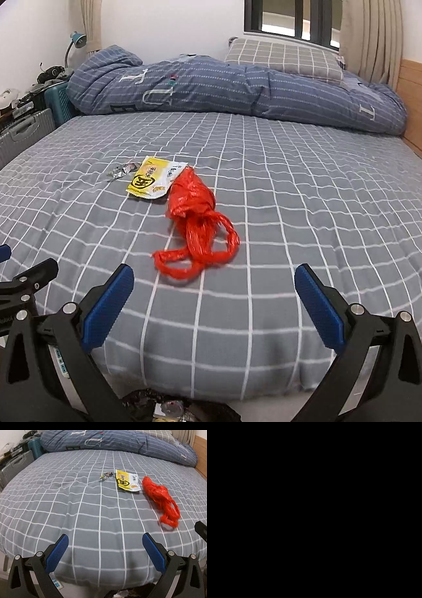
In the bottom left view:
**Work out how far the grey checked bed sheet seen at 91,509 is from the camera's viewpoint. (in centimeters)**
Somewhere near 21 centimeters.

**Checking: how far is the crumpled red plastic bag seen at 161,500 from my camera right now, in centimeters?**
Roughly 21 centimeters.

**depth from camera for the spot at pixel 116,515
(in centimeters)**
It's roughly 21 centimeters from the lens.

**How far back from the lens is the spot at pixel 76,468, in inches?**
Depth: 15 inches.

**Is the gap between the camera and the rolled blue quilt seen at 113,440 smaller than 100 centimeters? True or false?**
True.

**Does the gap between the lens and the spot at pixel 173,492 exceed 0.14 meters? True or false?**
True.

